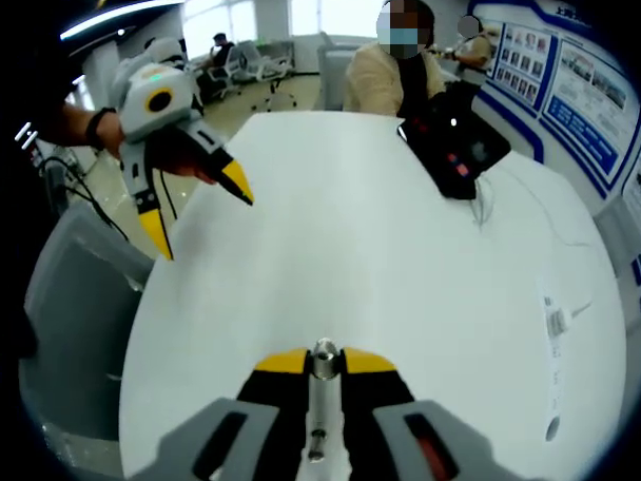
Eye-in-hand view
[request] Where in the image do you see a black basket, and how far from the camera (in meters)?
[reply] Black basket not found
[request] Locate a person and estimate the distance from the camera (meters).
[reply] 391,79, 0.452 m
